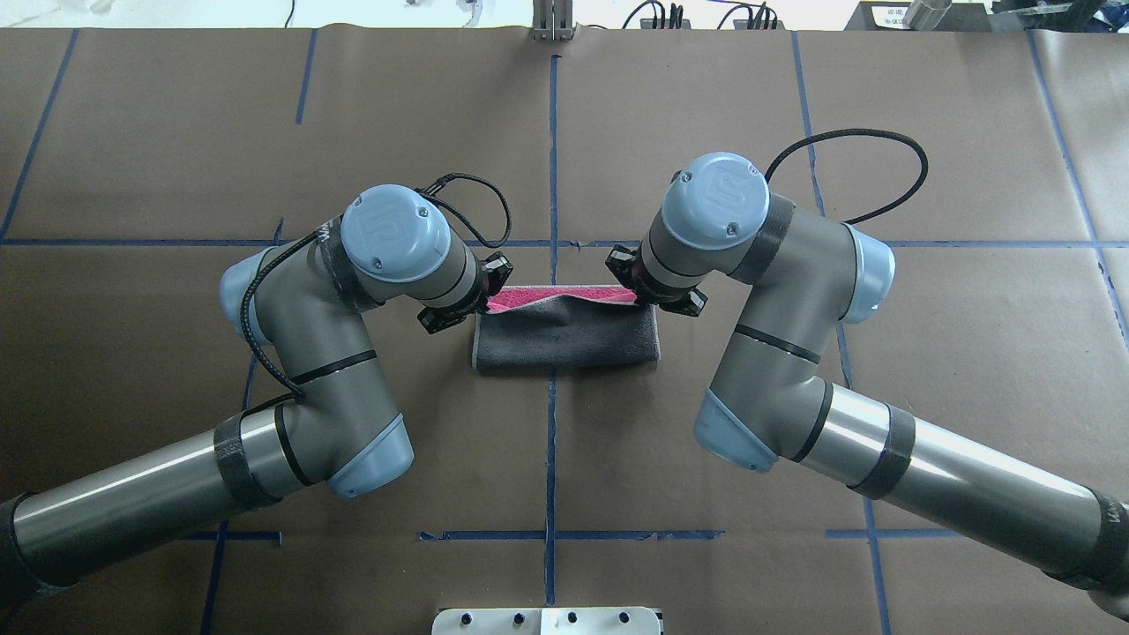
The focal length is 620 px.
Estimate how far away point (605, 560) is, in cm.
74.3
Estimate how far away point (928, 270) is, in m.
0.890
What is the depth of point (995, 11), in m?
1.133
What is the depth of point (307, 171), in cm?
93.5
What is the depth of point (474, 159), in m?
0.946
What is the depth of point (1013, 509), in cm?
47.0
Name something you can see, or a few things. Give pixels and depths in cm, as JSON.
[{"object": "aluminium frame post", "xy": [552, 19], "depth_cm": 99.2}, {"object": "metal cup", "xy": [922, 15], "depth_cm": 107.8}]
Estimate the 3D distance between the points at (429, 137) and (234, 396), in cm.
47.0
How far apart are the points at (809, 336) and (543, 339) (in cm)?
40.1
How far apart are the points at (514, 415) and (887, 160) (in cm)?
68.7
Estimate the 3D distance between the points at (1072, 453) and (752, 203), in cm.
65.5
